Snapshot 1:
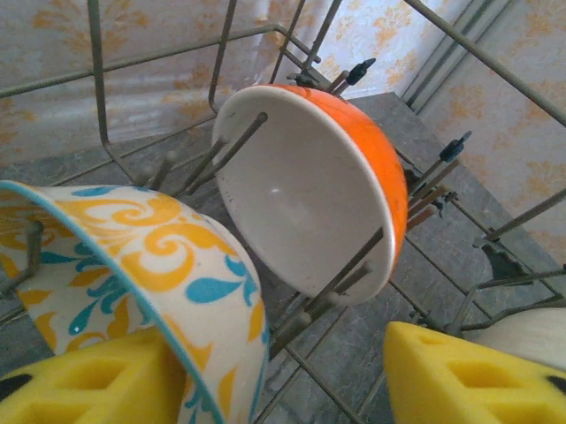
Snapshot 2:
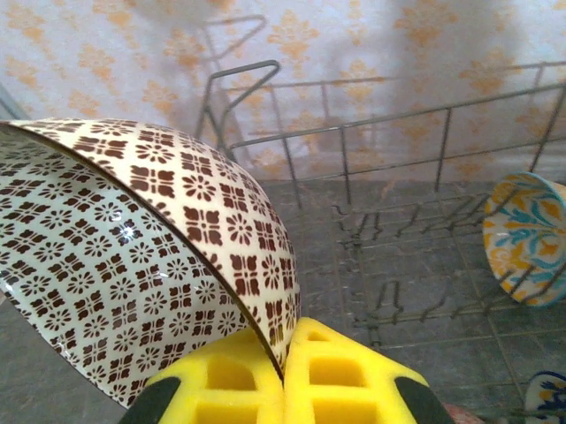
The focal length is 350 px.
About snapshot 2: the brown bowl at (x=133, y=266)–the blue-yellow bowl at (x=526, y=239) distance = 37.2 cm
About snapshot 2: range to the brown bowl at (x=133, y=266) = 14.8 cm
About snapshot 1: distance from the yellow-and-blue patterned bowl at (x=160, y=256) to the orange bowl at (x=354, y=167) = 7.8 cm
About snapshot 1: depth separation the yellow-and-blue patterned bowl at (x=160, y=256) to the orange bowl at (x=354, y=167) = 4.8 cm
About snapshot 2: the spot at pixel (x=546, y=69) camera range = 36.2 cm
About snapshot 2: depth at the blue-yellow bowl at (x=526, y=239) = 35.1 cm
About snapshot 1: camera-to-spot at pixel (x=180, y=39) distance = 23.7 cm
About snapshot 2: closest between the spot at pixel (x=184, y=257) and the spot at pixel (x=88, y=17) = the spot at pixel (x=184, y=257)
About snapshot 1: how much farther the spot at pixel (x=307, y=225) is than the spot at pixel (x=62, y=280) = 4.9 cm
